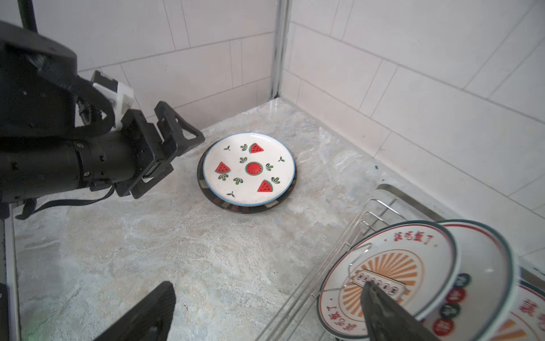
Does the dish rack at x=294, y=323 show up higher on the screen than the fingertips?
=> No
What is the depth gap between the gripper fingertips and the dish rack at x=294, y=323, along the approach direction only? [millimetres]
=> Approximately 107 millimetres
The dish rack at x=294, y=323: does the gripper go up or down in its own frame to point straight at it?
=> Down
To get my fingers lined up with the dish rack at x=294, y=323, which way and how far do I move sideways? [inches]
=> Right by 2.0 inches
